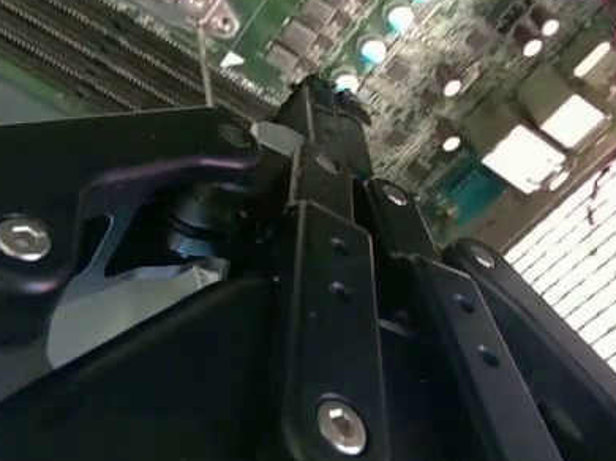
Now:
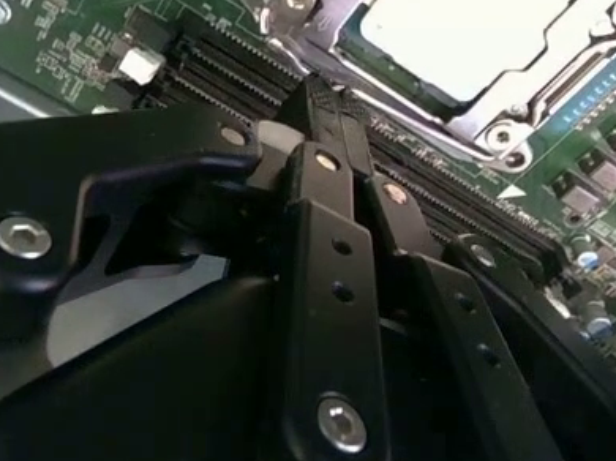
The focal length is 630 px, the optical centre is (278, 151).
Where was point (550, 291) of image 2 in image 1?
hidden
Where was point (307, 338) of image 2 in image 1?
on the gripper
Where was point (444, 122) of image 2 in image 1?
out of view
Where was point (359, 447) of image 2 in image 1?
on the gripper
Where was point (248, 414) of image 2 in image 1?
on the gripper
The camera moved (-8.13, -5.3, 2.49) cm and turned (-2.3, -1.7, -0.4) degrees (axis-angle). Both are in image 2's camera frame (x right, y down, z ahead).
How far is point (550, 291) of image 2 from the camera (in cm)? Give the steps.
Same point in image 1: hidden, so can't triangulate
Depth ≈ 19.7 cm
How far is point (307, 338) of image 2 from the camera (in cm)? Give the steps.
Same point in image 1: it moves with the camera, so can't triangulate
Depth ≈ 7.1 cm
